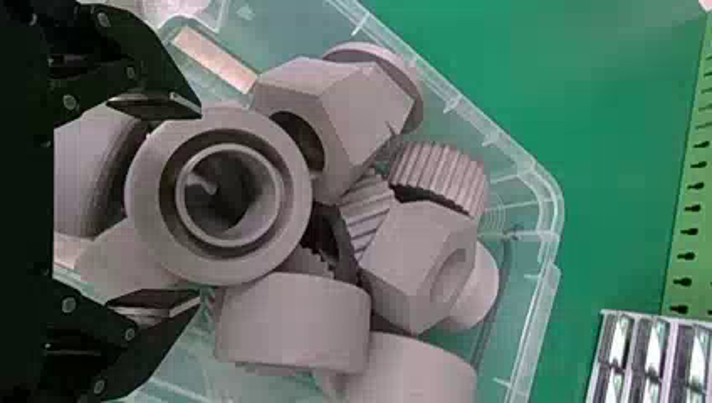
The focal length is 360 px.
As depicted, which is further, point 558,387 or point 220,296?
point 558,387

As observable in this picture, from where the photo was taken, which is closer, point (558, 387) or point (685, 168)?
point (558, 387)

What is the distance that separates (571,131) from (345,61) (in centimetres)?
47.6

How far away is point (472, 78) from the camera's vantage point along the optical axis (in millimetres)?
512

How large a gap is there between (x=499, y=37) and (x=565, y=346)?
1.522 feet

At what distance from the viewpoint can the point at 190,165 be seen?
0.615ft

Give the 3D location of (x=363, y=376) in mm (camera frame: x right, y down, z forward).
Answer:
(4, 121, 253)

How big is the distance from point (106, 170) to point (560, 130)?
60.4 centimetres

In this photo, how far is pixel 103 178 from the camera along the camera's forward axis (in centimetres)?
23.2

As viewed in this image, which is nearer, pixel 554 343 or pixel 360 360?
pixel 360 360

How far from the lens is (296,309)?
0.209 meters

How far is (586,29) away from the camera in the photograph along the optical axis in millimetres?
650

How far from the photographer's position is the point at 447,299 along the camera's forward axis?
0.279 metres

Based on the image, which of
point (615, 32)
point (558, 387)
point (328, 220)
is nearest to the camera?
point (328, 220)

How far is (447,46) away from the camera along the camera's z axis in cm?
50.1

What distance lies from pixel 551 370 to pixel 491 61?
0.447 metres

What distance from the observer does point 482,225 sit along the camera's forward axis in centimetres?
39.5

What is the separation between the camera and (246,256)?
0.208m

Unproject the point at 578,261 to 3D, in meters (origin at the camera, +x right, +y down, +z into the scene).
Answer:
(0.337, 0.086, 0.549)

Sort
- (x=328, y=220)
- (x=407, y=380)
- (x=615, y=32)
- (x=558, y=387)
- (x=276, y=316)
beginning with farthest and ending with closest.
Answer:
(x=615, y=32) → (x=558, y=387) → (x=328, y=220) → (x=407, y=380) → (x=276, y=316)

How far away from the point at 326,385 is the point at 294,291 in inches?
5.88

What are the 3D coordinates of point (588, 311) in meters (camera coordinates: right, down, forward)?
(0.349, 0.161, 0.543)

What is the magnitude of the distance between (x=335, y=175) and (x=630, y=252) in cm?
61.7
